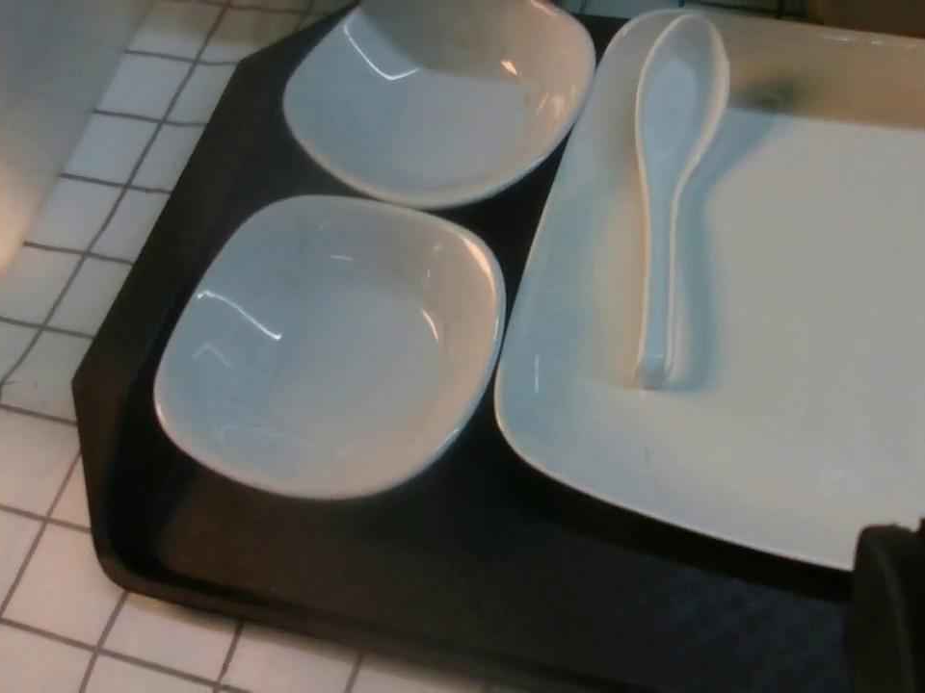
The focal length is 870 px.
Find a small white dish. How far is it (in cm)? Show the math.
Location: (334, 343)
Endpoints: (279, 493), (386, 204)
Apparent span = √((386 - 279)² + (493 - 204)²) = 308 px
Physical span ≈ 12.5 cm
Distance from the camera = focal length · physical span / apparent span = 870 · 12.5 / 308 = 35.3 cm
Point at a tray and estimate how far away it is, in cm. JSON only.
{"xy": [476, 574], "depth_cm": 32.1}
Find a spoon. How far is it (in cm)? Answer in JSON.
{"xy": [686, 70], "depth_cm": 40.2}
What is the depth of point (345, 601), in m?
0.32
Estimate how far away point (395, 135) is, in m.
0.41
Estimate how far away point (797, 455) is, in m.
0.33
